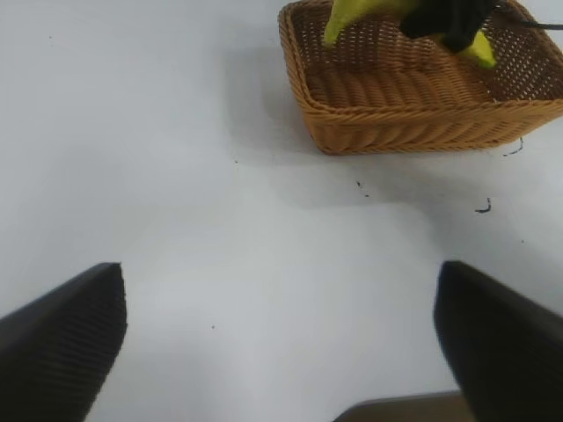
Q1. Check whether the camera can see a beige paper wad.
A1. No

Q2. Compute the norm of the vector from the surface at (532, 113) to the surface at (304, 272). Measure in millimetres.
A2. 235

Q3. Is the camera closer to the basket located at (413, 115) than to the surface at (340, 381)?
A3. No

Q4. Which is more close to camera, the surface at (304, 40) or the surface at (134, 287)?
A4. surface at (134, 287)

